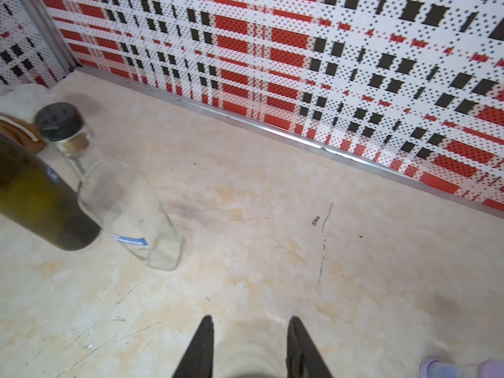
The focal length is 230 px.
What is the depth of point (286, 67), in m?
0.46
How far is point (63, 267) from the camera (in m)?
0.38
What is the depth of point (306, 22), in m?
0.39
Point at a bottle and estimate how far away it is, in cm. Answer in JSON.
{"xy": [20, 187], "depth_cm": 27.5}
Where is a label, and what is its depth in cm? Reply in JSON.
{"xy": [138, 241], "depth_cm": 27.4}
